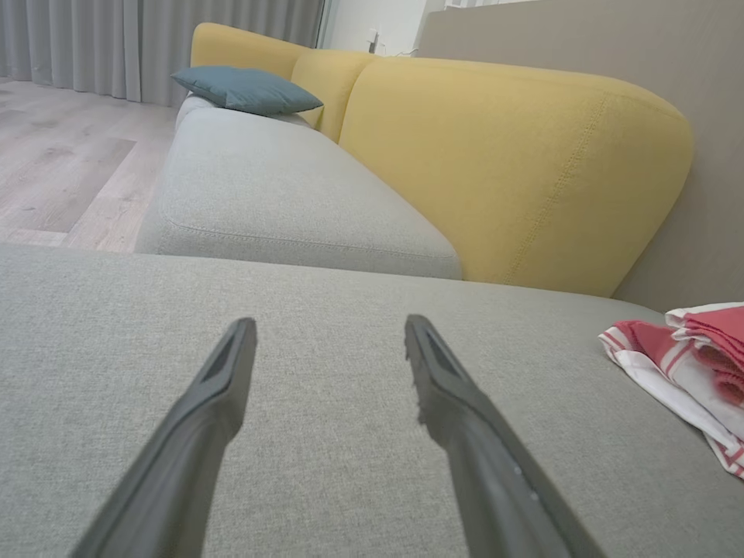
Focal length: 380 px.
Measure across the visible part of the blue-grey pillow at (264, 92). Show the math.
Physical size ≈ 66.1 cm
Opposite edges: (172, 74), (322, 104)
Size in pixels = sqrt((322 - 172)^2 + (104 - 74)^2) = 153 px
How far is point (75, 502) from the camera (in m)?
0.164
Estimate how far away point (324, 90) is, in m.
1.767
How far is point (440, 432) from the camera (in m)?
0.081
